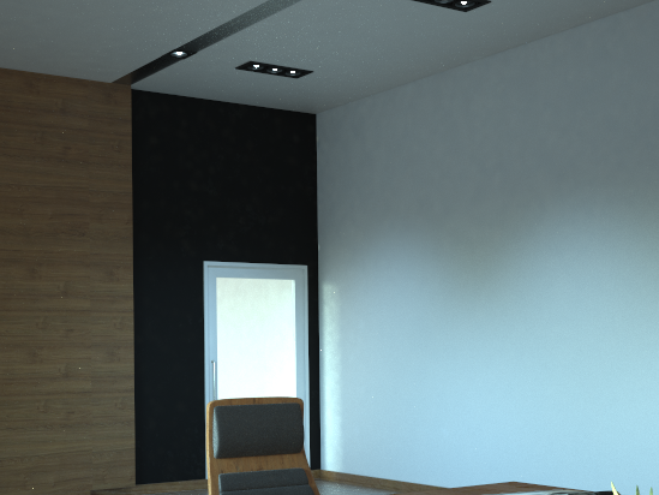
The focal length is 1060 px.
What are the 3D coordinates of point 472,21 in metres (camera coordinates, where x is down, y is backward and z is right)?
(-1.66, -8.11, 1.04)

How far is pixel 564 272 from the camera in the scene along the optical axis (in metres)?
8.28

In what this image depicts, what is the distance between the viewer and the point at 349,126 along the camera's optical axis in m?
10.6

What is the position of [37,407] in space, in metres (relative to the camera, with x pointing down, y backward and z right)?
(1.36, -8.85, -2.48)

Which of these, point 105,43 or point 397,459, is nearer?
point 105,43

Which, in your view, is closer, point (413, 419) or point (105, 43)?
point (105, 43)

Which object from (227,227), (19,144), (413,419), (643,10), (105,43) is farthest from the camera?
(227,227)

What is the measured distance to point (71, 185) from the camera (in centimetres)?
923

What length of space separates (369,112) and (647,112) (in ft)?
10.4

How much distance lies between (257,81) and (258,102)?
82 cm

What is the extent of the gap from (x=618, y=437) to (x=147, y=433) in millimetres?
4166

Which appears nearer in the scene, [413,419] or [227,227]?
[413,419]

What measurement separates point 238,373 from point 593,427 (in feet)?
11.9

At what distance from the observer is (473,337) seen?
29.6ft

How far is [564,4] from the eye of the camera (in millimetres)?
7797

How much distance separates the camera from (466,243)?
9161mm

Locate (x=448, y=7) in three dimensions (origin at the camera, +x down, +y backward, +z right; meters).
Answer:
(-1.68, -7.76, 0.83)

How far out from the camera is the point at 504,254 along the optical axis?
8.79 meters

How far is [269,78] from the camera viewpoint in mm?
9573

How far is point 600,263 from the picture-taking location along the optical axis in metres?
8.01

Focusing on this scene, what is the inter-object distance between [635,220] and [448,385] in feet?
7.54

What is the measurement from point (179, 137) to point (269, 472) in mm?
6657

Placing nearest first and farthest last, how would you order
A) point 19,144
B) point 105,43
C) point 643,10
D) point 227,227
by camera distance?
point 643,10 < point 105,43 < point 19,144 < point 227,227
